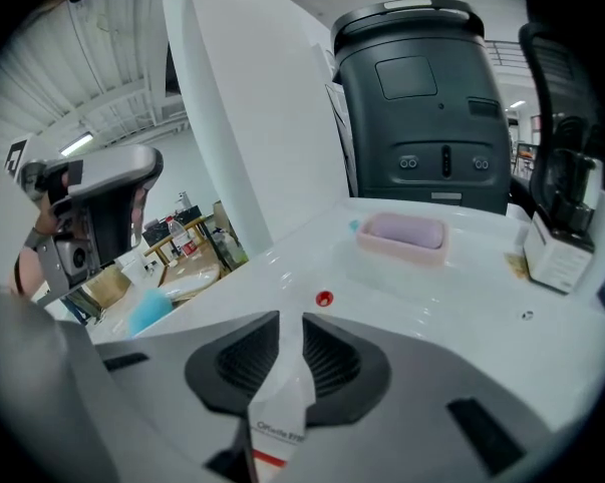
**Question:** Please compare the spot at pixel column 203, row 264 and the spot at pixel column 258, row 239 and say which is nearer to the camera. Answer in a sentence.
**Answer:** The spot at pixel column 258, row 239 is closest.

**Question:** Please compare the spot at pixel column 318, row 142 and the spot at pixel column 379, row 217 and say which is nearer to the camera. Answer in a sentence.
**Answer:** The spot at pixel column 379, row 217 is closest.

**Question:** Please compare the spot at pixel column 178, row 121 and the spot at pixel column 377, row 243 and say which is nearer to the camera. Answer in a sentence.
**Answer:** The spot at pixel column 377, row 243 is closest.

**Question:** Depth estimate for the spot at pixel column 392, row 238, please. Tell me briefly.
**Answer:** Estimated at 0.178 m.

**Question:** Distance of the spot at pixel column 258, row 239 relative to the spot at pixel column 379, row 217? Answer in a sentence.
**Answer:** They're about 0.216 m apart.

